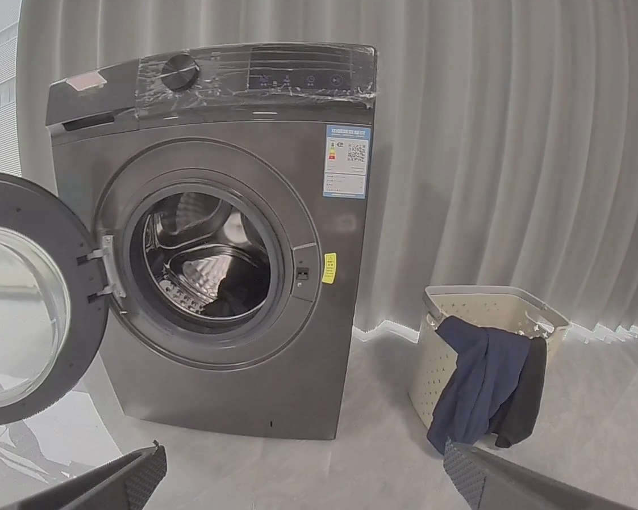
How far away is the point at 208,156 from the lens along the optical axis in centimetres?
45.7

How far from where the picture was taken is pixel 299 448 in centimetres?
64.5

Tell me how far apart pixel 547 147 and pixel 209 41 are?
4.046 feet

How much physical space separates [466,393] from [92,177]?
2.811 ft

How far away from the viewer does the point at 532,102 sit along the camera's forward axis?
949mm

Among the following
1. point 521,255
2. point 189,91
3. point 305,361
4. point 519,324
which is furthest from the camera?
point 521,255

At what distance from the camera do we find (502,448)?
63.8 cm

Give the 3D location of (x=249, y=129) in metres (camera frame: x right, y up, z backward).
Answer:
(-0.105, 0.196, -0.438)

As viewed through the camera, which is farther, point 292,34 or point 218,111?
point 292,34

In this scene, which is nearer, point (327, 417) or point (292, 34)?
point (327, 417)

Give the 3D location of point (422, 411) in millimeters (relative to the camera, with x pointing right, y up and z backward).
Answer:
(301, -432, -737)

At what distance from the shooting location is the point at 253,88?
412 millimetres

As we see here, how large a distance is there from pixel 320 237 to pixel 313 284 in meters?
0.09

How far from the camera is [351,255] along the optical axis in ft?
1.66

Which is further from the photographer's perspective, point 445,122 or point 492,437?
point 445,122

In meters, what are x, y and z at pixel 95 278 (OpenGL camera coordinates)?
(-0.418, -0.031, -0.467)

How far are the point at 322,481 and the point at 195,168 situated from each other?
2.324 ft

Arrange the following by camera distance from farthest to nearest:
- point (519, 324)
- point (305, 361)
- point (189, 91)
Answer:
point (519, 324), point (305, 361), point (189, 91)

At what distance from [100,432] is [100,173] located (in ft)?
2.24

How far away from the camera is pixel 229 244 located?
796 millimetres

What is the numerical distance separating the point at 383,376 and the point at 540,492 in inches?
38.40

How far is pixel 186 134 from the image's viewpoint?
0.44 m

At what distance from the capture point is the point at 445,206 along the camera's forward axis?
102.3cm
